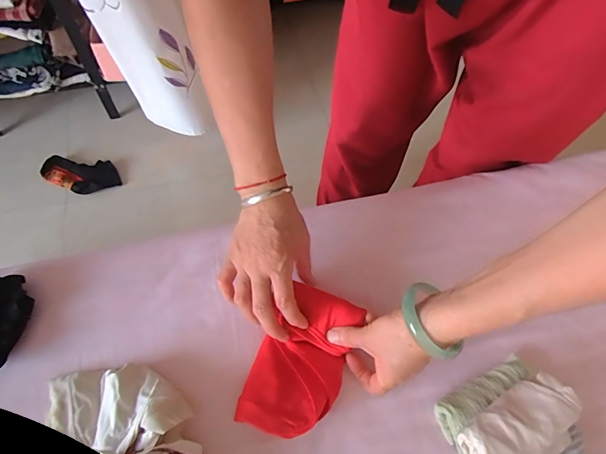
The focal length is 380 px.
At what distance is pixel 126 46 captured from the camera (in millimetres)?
788

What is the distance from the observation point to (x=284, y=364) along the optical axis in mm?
397

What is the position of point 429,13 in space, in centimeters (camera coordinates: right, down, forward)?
(14.8, -25.1, 45.5)

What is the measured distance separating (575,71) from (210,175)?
0.87 m

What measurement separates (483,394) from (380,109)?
0.40m

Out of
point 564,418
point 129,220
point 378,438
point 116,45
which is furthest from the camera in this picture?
point 129,220

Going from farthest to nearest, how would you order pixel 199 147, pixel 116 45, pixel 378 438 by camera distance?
pixel 199 147, pixel 116 45, pixel 378 438

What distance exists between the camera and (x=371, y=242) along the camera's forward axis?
0.49m

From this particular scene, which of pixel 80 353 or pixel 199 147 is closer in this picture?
pixel 80 353

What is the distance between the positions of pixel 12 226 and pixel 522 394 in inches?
53.76

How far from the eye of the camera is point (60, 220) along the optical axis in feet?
3.09

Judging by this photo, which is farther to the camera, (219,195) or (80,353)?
(219,195)

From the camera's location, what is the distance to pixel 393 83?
0.56 meters

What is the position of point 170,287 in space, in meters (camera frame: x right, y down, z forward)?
(-0.158, 0.072, 0.439)

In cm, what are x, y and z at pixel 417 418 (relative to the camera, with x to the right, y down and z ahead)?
(11.7, 19.8, 39.8)

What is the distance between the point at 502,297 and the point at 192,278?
1.063ft

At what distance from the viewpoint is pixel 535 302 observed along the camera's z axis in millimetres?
270

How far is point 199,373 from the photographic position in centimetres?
39.4

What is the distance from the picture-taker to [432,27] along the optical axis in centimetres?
46.9

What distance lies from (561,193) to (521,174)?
2.36 inches

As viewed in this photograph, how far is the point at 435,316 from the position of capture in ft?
1.01

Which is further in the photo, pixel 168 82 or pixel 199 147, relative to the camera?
pixel 199 147

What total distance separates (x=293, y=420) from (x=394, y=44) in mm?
480
